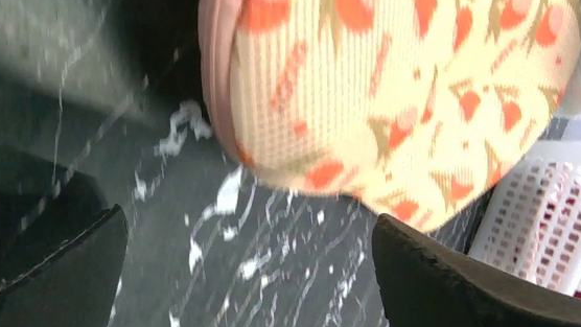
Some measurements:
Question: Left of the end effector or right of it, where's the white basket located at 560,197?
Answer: Right.

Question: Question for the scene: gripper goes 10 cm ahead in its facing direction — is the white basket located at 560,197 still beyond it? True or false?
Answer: True.

